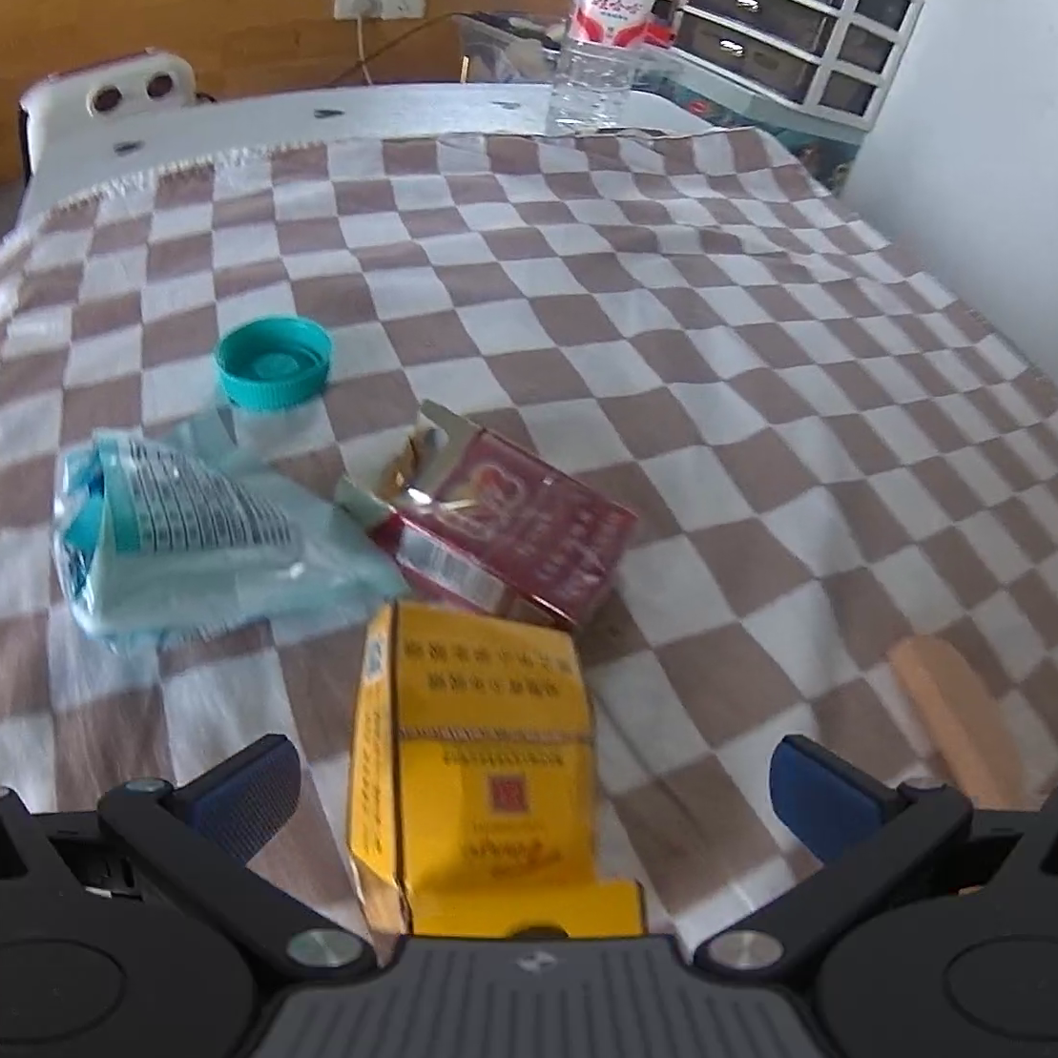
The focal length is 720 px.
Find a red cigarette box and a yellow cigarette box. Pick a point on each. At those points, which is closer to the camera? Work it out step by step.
Red cigarette box: pixel (527, 529), depth ≈ 22.3 cm
Yellow cigarette box: pixel (473, 738), depth ≈ 16.5 cm
Depths: 16.5 < 22.3
Closer: yellow cigarette box
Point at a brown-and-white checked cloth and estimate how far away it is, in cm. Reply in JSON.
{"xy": [727, 337], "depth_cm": 35.9}
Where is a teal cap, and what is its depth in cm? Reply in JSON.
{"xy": [273, 363], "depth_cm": 27.9}
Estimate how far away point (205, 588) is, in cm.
16.7
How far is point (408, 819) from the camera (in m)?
0.15
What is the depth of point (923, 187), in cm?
93.2
